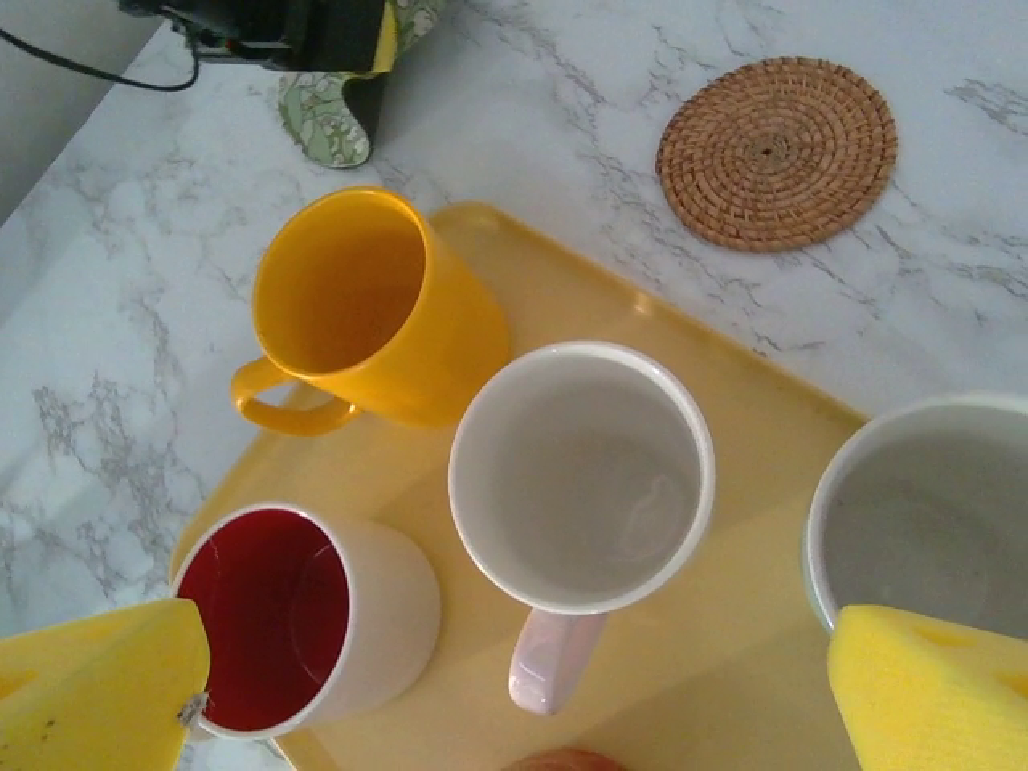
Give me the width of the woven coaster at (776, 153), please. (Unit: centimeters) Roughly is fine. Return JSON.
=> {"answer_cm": 11}
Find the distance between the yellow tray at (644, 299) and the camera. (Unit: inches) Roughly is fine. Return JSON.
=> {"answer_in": 12}
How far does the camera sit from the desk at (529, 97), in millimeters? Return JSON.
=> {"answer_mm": 367}
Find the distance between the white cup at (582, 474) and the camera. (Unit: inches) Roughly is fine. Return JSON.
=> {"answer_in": 11}
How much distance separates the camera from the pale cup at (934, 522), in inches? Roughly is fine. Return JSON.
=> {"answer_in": 9}
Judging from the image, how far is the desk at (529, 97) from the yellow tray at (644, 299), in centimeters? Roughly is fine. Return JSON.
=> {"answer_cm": 16}
